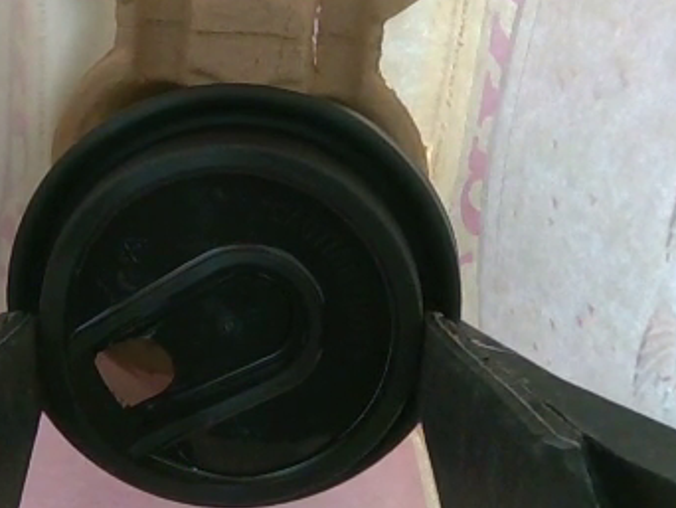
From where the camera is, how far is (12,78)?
223 millimetres

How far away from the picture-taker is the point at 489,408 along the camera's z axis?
112mm

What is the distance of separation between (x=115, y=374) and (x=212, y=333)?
20 mm

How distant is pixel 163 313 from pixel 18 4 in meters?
0.132

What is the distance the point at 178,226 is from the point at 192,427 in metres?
0.037

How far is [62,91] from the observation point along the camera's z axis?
0.237 m

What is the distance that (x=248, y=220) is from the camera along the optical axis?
13.8cm

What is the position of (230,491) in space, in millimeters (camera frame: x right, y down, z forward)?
(-21, 45, 149)

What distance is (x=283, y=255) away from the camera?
0.452ft

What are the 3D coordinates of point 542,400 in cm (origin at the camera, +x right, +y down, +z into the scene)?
(2.5, 1.8, 10.3)

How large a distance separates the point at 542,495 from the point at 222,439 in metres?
0.071

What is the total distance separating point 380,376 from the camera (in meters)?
0.148

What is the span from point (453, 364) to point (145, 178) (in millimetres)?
59

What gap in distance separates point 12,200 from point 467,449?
0.567ft

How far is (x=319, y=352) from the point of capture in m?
0.143

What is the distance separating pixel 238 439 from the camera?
0.149 metres

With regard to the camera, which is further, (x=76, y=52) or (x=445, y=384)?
(x=76, y=52)

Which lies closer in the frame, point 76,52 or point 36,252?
point 36,252

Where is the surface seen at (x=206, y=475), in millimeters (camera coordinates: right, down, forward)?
(-25, 42, 149)

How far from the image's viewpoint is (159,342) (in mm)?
142
